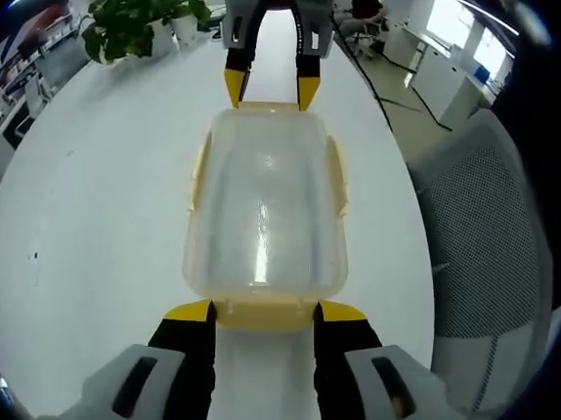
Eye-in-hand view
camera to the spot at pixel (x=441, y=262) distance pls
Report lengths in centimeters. 23.0 centimeters.
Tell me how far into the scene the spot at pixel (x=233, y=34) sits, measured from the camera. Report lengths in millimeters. 136 millimeters.
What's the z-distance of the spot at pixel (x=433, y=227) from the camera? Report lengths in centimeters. 25.2 centimeters.
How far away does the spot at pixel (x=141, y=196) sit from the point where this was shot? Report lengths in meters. 0.219 meters.
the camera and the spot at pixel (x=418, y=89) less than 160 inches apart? Yes.
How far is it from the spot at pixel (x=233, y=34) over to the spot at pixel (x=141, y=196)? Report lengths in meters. 0.214 meters.
